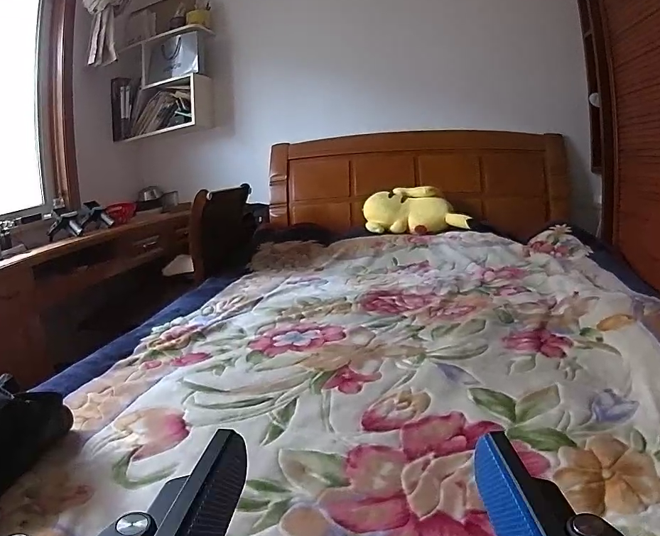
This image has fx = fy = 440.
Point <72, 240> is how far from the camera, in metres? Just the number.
1.44
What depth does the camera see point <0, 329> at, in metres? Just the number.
1.00
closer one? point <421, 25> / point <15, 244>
point <15, 244>
